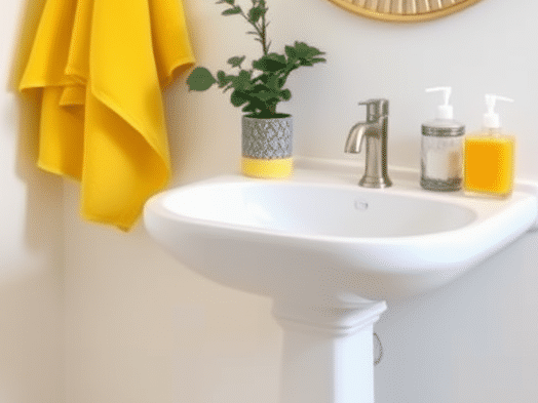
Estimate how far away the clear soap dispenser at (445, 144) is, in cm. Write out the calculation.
Opposite edges: (443, 87), (442, 191)
Actual span ≈ 17.4 cm
Apparent span = √((443 - 442)² + (191 - 87)²) = 104 px
Focal length ≈ 1350 px
Distance = focal length · actual span / apparent span = 1350 · 17.4 / 104 = 225.9 cm
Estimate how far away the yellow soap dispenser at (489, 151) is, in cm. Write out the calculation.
Opposite edges: (489, 94), (489, 193)
Actual span ≈ 16.2 cm
Apparent span = 193 - 94 = 99 px
Distance = focal length · actual span / apparent span = 1350 · 16.2 / 99 = 220.9 cm
